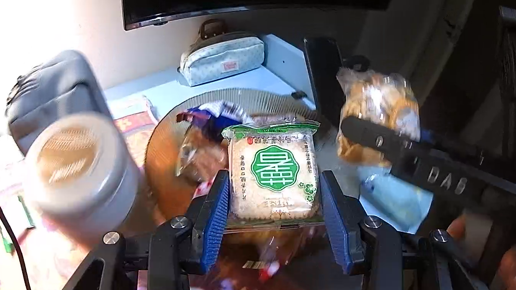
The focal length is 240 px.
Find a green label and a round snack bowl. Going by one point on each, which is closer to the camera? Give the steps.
Green label: pixel (274, 176), depth ≈ 10.8 cm
Round snack bowl: pixel (239, 96), depth ≈ 37.3 cm
Depths: 10.8 < 37.3
Answer: green label
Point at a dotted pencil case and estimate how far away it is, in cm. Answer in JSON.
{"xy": [221, 58], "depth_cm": 47.4}
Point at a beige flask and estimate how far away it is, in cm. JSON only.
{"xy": [74, 171], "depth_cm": 7.7}
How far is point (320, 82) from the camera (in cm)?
36.9
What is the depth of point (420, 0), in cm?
109.8
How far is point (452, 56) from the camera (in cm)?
127.4
